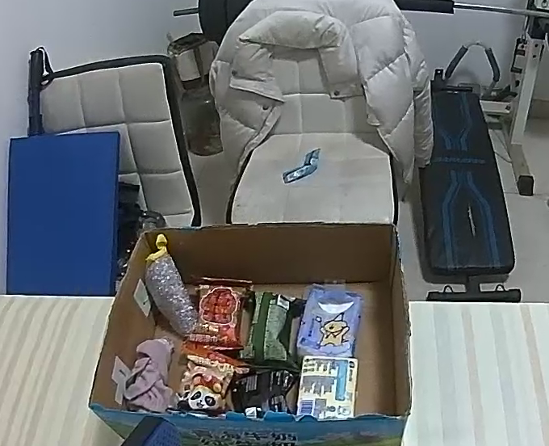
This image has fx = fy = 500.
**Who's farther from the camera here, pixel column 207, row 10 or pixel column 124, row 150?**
Pixel column 207, row 10, by depth.

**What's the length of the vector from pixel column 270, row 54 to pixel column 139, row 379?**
About 1.04 metres.

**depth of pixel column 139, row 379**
Looks like 0.57 metres.

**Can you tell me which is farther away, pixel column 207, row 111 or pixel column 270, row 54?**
The more distant is pixel column 207, row 111.

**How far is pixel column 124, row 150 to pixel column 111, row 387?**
~0.82 metres

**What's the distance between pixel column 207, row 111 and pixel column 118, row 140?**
Approximately 1.07 metres.

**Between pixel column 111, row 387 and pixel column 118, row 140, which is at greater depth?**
Pixel column 118, row 140 is further.

